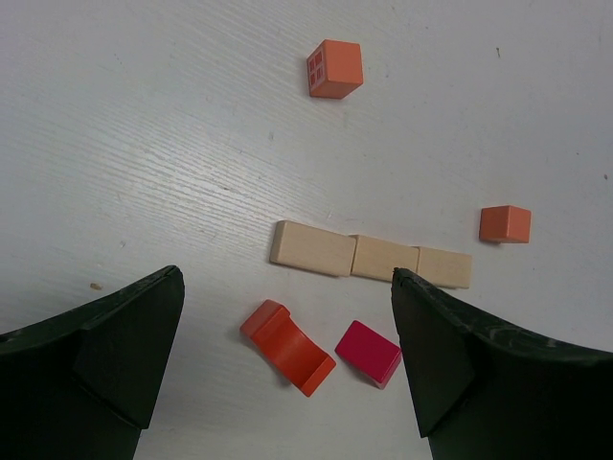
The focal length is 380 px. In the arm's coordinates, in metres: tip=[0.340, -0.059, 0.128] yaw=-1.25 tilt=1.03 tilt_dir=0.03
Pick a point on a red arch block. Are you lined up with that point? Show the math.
Red arch block: at (288, 347)
Where the gripper would land, going straight down: (218, 271)
Offset right in the picture ≈ 0.048 m
Offset up in the picture ≈ -0.053 m
Picture right, in the arm's axes = (cos(yaw), sin(yaw)) = (cos(-1.25), sin(-1.25)) = (0.315, -0.949)
Picture up, in the arm's axes = (-sin(yaw), cos(yaw)) = (0.949, 0.315)
Move = offset right × picture right + offset up × picture up = 0.048 × (0.315, -0.949) + (-0.053) × (0.949, 0.315) = (-0.035, -0.062) m
Target = tip + move = (0.340, -0.059) + (-0.035, -0.062) = (0.305, -0.121) m
Length of the move = √((-0.035)² + (-0.062)²) = 0.071 m
Lined up (within 0.02 m)? 0.071 ≥ 0.02, so no
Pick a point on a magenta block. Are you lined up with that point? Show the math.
Magenta block: at (369, 354)
Where the gripper would land, going straight down: (218, 271)
Offset right in the picture ≈ 0.109 m
Offset up in the picture ≈ -0.063 m
Picture right, in the arm's axes = (cos(yaw), sin(yaw)) = (cos(-1.25), sin(-1.25)) = (0.315, -0.949)
Picture up, in the arm's axes = (-sin(yaw), cos(yaw)) = (0.949, 0.315)
Move = offset right × picture right + offset up × picture up = 0.109 × (0.315, -0.949) + (-0.063) × (0.949, 0.315) = (-0.025, -0.123) m
Target = tip + move = (0.340, -0.059) + (-0.025, -0.123) = (0.315, -0.182) m
Length of the move = √((-0.025)² + (-0.123)²) = 0.126 m
Lined up (within 0.02 m)? 0.126 ≥ 0.02, so no
